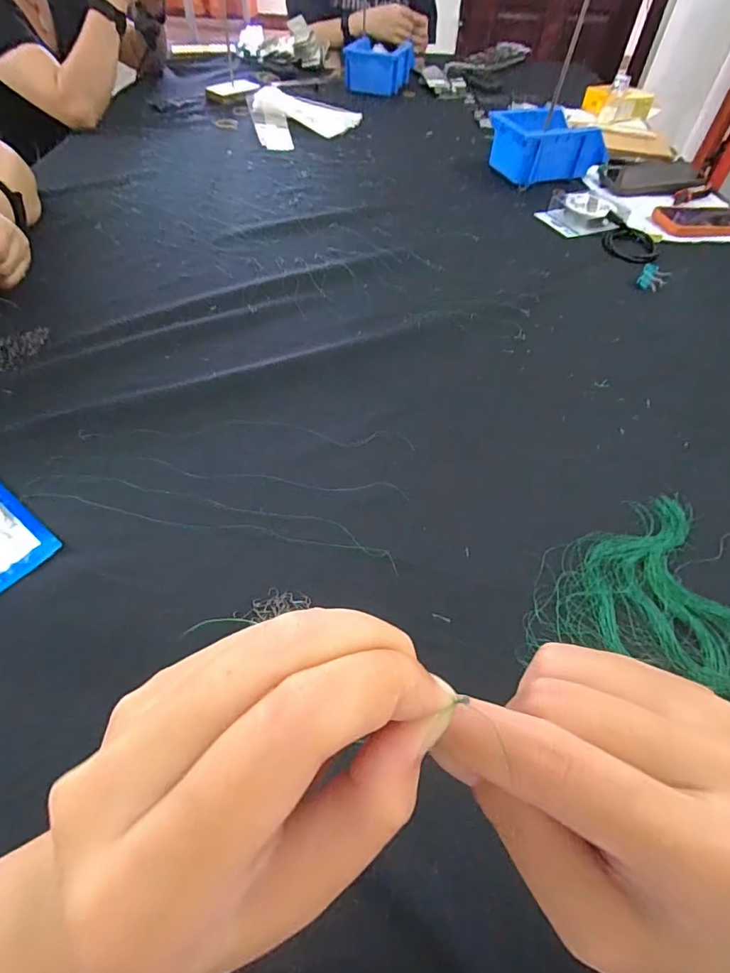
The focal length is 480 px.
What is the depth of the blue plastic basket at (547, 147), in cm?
82.5
